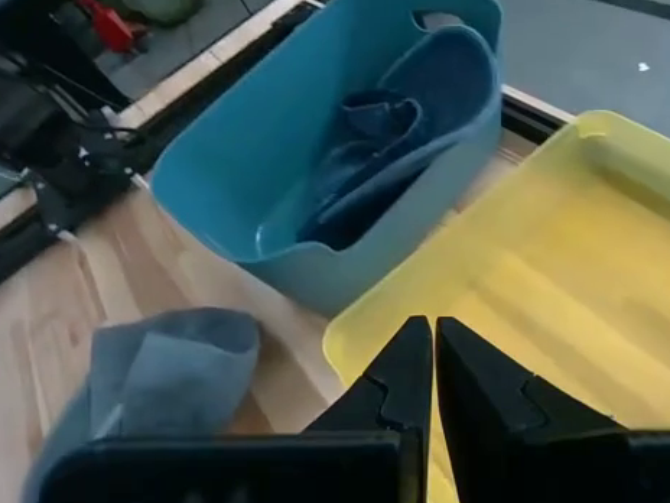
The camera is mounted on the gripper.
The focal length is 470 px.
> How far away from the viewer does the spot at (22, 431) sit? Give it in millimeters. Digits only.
462
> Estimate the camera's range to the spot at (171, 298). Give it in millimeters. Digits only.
480
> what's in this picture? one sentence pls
A black gripper is over a wooden work surface with a blue bin holding dark blue fabric, a yellow tray, and a piece of grey-blue fabric lying to the left.
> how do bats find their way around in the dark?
Most bats use echolocation, making high-pitched calls and listening for the echoes.
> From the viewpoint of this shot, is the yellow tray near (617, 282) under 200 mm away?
No
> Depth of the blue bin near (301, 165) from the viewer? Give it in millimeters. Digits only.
475
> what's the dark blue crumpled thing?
a piece of folded fabric
